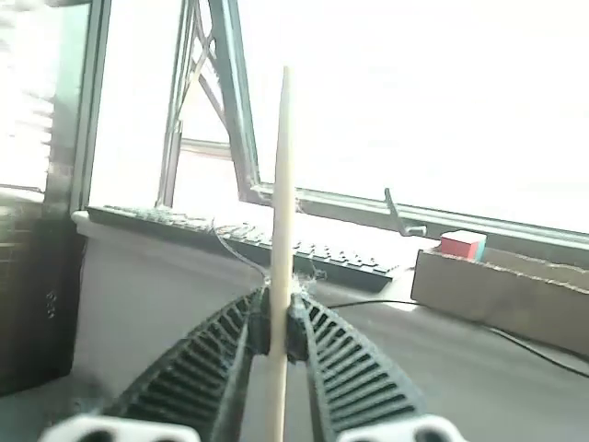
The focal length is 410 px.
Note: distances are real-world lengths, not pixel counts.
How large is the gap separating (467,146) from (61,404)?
0.758 meters

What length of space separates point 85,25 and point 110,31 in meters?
0.043

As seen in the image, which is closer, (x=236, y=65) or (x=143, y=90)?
(x=143, y=90)

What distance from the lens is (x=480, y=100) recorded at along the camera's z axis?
671mm

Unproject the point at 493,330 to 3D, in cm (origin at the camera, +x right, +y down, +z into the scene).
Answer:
(16.2, 9.4, 36.0)

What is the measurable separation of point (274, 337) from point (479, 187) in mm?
688

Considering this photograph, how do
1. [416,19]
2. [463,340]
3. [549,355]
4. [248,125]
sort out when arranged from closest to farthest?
[549,355], [463,340], [416,19], [248,125]

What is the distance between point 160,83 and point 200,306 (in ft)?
1.314

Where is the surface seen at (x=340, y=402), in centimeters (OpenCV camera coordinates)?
(0.7, 3.7, 8.5)

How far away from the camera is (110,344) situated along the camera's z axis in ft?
2.162

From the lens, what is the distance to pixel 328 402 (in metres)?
0.085

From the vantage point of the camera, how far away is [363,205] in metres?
0.834

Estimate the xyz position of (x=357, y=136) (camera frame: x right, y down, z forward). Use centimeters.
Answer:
(10.2, -16.7, 81.7)

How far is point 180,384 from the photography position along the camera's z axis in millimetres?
87

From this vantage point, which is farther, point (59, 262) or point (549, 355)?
point (59, 262)

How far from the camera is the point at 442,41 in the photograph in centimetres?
66.9

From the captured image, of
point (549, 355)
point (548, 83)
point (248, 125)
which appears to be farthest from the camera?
point (248, 125)

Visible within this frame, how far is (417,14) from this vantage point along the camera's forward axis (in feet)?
2.194

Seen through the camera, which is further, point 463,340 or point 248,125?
point 248,125

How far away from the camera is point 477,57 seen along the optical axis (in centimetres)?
65.1

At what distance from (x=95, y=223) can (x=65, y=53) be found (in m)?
0.237

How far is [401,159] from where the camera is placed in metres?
0.785

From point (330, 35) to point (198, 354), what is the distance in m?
0.772
